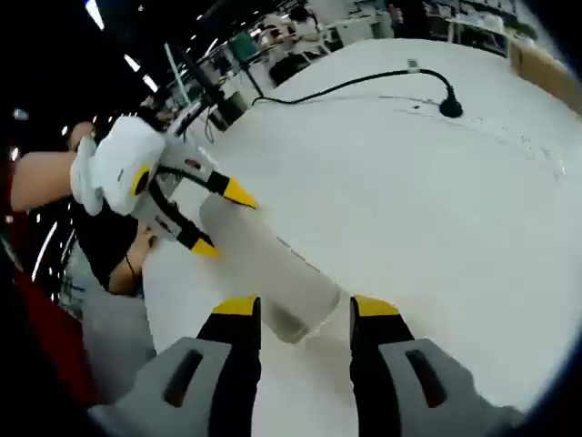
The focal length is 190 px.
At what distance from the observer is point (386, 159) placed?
0.187m

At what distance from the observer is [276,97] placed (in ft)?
1.594

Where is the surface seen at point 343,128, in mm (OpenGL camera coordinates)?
(61, 119, -252)

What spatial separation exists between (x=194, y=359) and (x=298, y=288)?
0.121m

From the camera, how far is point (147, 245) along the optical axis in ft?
1.429

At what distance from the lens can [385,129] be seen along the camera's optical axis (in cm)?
21.1

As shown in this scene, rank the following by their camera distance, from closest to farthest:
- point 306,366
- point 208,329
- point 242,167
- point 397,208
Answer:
point 208,329 → point 306,366 → point 397,208 → point 242,167

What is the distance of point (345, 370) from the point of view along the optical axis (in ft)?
0.345

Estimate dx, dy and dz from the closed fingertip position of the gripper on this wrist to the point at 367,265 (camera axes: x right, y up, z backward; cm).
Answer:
(4.3, 1.3, -1.6)

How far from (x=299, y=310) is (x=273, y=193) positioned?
0.154 m

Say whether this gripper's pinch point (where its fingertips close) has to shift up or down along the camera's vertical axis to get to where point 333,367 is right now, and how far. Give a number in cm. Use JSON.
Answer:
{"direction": "down", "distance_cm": 6.4}

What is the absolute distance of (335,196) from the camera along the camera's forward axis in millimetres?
197

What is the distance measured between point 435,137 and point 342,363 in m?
0.241

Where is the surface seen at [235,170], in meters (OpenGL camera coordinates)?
(-0.123, 0.080, -0.347)

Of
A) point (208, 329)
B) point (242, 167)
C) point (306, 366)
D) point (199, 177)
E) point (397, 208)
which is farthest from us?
point (242, 167)

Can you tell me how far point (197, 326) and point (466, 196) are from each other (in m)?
0.340

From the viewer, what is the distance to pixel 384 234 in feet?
0.491

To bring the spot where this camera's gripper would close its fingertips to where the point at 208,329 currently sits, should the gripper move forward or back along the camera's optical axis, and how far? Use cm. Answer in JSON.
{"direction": "back", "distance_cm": 6.5}

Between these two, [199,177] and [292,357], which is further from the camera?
[199,177]

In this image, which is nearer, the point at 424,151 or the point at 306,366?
the point at 306,366

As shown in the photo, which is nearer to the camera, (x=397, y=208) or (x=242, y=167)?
(x=397, y=208)

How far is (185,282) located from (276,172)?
0.757 ft

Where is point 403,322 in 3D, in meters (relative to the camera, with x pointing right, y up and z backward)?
(0.050, -0.054, -0.073)

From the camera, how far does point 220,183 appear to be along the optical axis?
0.205 m

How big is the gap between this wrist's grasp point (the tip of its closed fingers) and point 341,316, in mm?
33

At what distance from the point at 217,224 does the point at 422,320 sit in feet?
0.896

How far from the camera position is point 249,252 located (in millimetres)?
211
